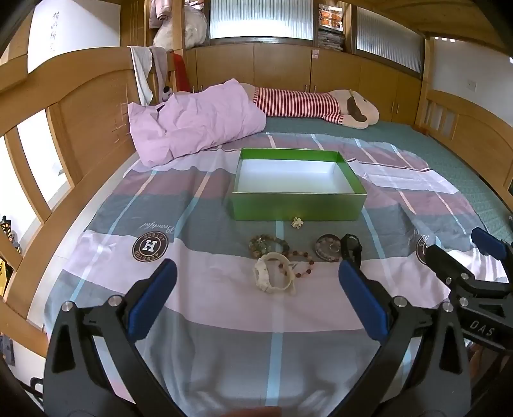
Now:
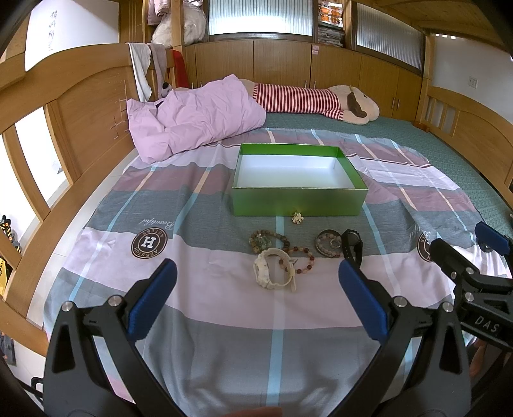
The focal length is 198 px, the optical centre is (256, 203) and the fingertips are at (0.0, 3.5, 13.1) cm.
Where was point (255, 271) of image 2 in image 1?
[255, 275]
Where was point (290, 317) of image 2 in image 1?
[289, 320]
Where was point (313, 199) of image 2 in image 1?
[312, 204]
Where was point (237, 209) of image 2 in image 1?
[237, 214]
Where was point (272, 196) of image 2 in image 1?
[272, 200]
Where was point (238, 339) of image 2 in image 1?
[238, 341]
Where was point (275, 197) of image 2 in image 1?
[275, 202]
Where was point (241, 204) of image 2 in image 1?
[241, 209]
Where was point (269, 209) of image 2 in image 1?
[268, 214]
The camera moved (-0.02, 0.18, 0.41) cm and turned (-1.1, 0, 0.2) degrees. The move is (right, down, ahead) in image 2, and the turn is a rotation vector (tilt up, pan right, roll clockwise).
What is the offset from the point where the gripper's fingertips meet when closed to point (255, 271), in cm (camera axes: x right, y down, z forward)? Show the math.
In image 1: (255, 275)
Lens distortion: small
With the camera's turn undone = (255, 275) rotated by (1.1, 0, -0.2) degrees = (255, 271)
Parallax in x = 255 − 255 = 0 px, too small to triangulate
Depth ≈ 29.8 cm
Right of the camera ≈ -0.1 cm
Down from the camera ≈ 10.7 cm
Offset = (right, down, depth) − fingertips = (-0.1, 10.7, 29.8) − (0.0, 3.5, 13.1) = (-0.1, 7.2, 16.7) cm
Between the fingers? no
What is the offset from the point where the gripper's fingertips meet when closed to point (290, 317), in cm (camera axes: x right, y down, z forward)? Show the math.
In image 1: (289, 320)
Lens distortion: too large to triangulate
Depth ≈ 24.3 cm
Right of the camera ≈ 4.8 cm
Down from the camera ≈ 16.0 cm
Offset = (right, down, depth) − fingertips = (4.8, 16.0, 24.3) − (0.0, 3.5, 13.1) = (4.8, 12.5, 11.2) cm
Between the fingers? no
